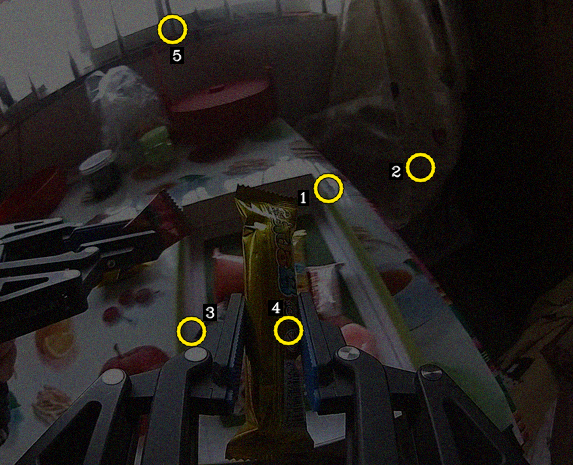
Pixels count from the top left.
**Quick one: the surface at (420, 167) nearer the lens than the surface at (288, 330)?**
no

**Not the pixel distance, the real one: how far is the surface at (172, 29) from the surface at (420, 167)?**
about 677 millimetres

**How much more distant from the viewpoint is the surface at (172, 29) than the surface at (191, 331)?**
about 293 millimetres

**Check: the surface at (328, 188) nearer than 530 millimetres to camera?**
yes

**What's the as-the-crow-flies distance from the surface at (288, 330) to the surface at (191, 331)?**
about 129 millimetres

